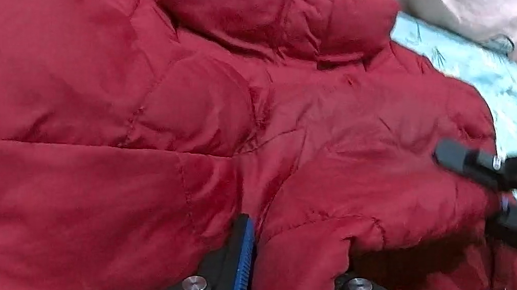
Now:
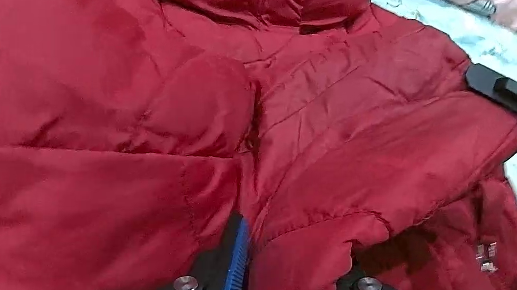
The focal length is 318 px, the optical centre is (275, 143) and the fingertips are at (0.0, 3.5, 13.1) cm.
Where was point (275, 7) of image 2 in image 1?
[293, 41]
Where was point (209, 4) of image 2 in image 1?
[226, 33]
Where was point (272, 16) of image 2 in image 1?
[289, 49]
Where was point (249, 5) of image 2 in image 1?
[267, 37]
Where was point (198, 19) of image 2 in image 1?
[212, 47]
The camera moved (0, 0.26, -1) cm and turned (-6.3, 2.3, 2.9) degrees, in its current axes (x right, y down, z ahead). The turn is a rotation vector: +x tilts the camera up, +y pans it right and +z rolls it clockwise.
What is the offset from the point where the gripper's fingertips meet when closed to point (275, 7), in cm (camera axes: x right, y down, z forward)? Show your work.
Match in image 1: (293, 41)
Lens distortion: small
With the camera's turn undone = (293, 41) rotated by (6.3, -2.3, -2.9) degrees = (274, 1)
Disparity in y = 1 − 7 = -6 px, too small to triangulate
Estimated depth ≈ 25.4 cm
Right of the camera ≈ 0.0 cm
Down from the camera ≈ -11.6 cm
From the fingertips = (right, down, depth) − fingertips = (0.0, -11.6, 25.4) − (0.0, 3.5, 13.1) = (0.0, -15.1, 12.3) cm
Between the fingers? no
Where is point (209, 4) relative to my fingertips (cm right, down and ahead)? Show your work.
Match in image 1: (226, 33)
Lens distortion: too large to triangulate
Estimated depth ≈ 24.0 cm
Right of the camera ≈ -5.4 cm
Down from the camera ≈ -11.5 cm
From the fingertips = (right, down, depth) − fingertips = (-5.4, -11.5, 24.0) − (0.0, 3.5, 13.1) = (-5.4, -15.0, 10.9) cm
Between the fingers? no
